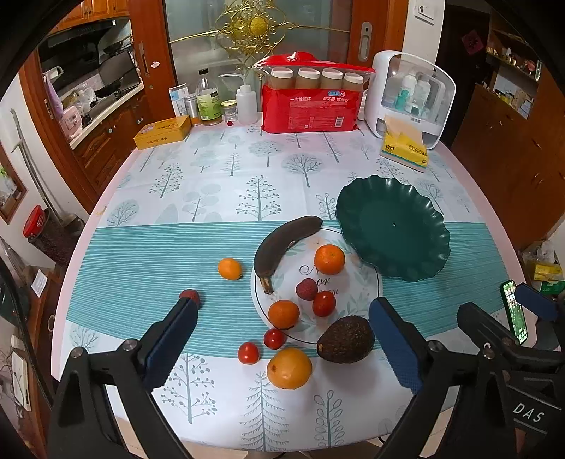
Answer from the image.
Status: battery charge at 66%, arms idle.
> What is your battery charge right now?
66%
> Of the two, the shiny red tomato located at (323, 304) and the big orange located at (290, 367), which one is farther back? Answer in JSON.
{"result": "shiny red tomato"}
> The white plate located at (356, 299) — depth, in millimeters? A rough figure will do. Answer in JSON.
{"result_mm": 302}
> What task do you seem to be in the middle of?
Sorting or picking up fruit
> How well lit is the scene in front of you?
Brightly and evenly lit
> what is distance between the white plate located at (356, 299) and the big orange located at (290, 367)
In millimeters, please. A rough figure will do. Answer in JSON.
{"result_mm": 147}
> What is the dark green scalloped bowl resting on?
The table with the tree-patterned cover
